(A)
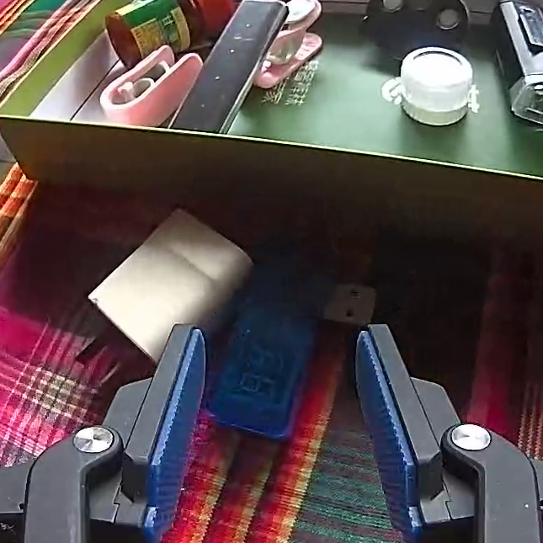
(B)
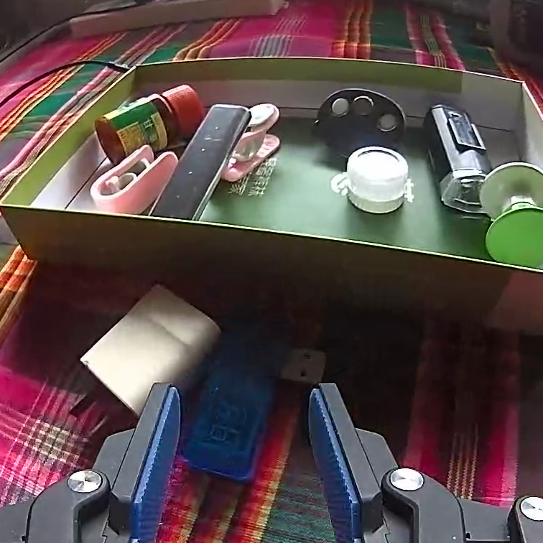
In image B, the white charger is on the left.
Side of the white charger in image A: left.
